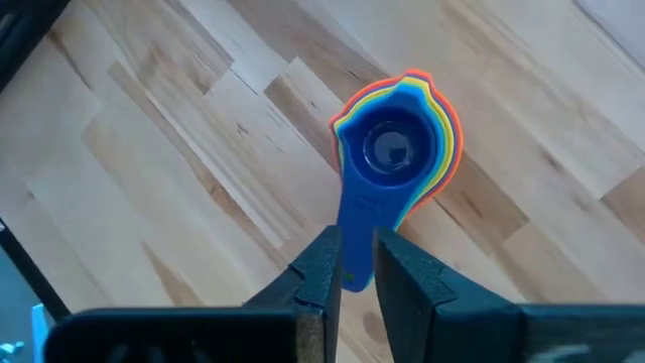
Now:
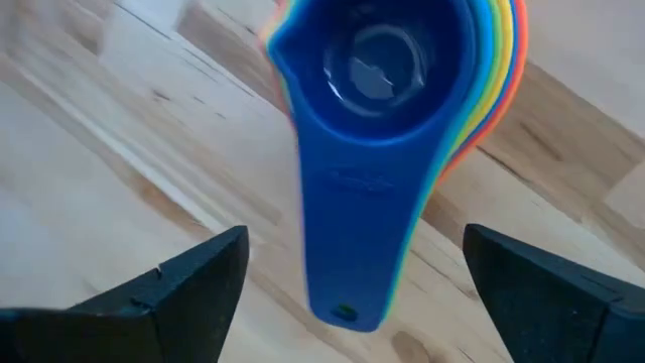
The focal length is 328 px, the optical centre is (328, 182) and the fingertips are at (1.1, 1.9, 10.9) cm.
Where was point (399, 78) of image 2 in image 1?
[398, 157]
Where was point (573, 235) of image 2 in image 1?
[483, 263]
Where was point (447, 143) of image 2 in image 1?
[416, 193]
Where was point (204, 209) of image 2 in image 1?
[255, 210]
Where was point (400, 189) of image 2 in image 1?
[390, 212]
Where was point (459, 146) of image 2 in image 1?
[421, 196]
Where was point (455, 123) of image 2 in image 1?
[421, 184]
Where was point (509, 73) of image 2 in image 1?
[451, 163]
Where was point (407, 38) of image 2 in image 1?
[406, 139]
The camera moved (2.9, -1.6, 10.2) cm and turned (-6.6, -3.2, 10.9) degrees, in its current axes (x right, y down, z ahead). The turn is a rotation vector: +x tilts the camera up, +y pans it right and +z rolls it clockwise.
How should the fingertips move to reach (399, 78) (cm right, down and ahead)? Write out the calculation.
Match in image 1: (398, 157)
Lens distortion: small
Corrected for the turn = (398, 157) rotated by (6.6, 3.2, -10.9) degrees = (409, 103)
Disparity in y = 103 - 78 = 25 px
Pixels from centre = 103 - 182 = -79 px
Depth = (focal length * move down - pixels from centre * move ahead) / disparity = (328 * (-1.6) - (-79) * 10.2) / 25 = (-524.8 - (-805.8)) / 25 = 281 / 25 = 11.2 cm
Right of the camera = (x - centre x) * depth / focal length = (399 - 328) * 11.2 / 328 = 2.4 cm
Down from the camera = (y - centre y) * depth / focal length = (78 - 182) * 11.2 / 328 = -3.6 cm
Offset = (right, down, depth) - fingertips = (2.4, -3.6, 11.2) - (1.1, 1.9, 10.9) = (1.3, -5.5, 0.3) cm
If I closed now, would that point be between the fingertips? no
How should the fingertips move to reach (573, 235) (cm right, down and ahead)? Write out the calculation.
Match in image 1: (483, 263)
Lens distortion: small
Corrected for the turn = (483, 263) rotated by (6.6, 3.2, -10.9) degrees = (512, 193)
Disparity in x = 512 - 573 = -61 px
Pixels from centre = 512 - 328 = 184 px
Depth = (focal length * move right - pixels from centre * move ahead) / disparity = (328 * 2.9 - 184 * 10.2) / (-61) = (951.2 - 1876.8) / (-61) = -925.6 / (-61) = 15.2 cm
Right of the camera: about 11.5 cm
Down from the camera: about 2.5 cm
Offset = (right, down, depth) - fingertips = (11.5, 2.5, 15.2) - (1.1, 1.9, 10.9) = (10.4, 0.6, 4.3) cm
If I closed now, would that point be between the fingertips? no
